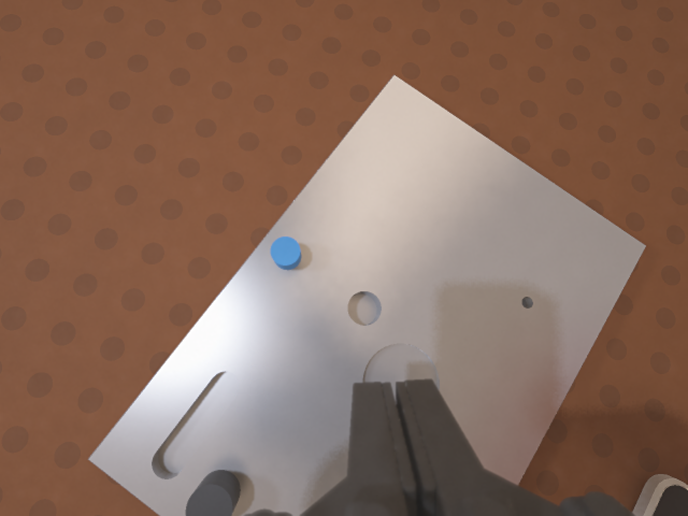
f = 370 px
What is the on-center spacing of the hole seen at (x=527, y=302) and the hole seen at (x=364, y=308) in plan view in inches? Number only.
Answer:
2.8
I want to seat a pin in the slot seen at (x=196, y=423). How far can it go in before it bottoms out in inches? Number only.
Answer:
0.2
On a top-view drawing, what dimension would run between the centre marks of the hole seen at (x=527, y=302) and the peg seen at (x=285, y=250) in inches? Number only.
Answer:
4.2
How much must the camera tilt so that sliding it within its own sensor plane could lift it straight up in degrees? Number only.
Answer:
78
